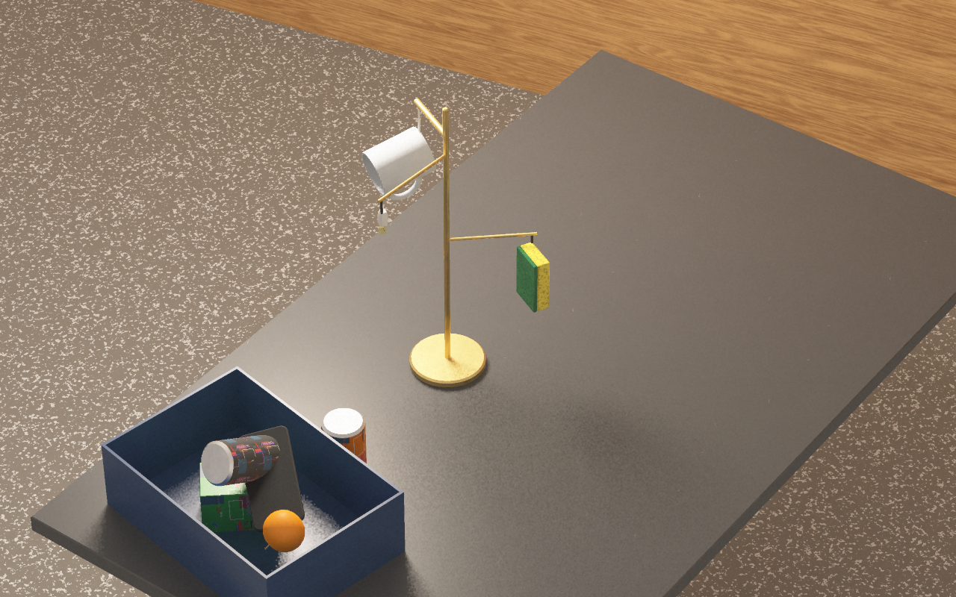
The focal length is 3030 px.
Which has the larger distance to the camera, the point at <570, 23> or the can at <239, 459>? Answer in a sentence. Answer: Of the point at <570, 23> and the can at <239, 459>, the one with the larger depth is the point at <570, 23>.
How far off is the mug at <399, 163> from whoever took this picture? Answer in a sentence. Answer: Relative to the camera, the mug at <399, 163> sits at a depth of 4.58 m.
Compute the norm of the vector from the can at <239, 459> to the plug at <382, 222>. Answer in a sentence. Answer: The 3D distance between the can at <239, 459> and the plug at <382, 222> comes to 0.40 m.
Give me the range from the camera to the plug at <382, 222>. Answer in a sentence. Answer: The distance from the camera to the plug at <382, 222> comes out to 4.42 m.
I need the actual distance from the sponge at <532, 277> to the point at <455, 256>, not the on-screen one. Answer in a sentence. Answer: The distance of the sponge at <532, 277> from the point at <455, 256> is about 0.42 m.
